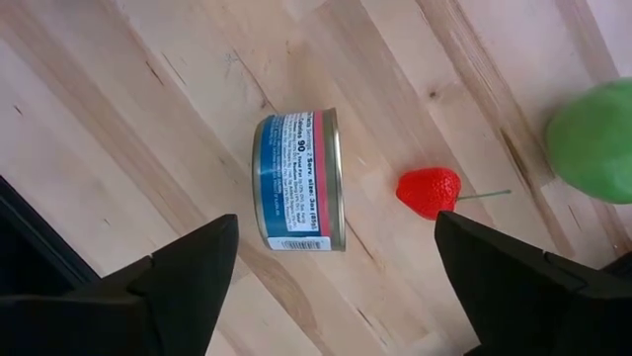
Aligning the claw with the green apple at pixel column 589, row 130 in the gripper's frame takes six inches to the right and one inch up.
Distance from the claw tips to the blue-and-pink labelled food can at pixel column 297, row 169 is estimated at two inches.
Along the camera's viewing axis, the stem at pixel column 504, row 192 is ten inches out.
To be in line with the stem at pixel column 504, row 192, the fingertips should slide five inches to the right.
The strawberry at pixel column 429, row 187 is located five inches from the end effector's fingertips.
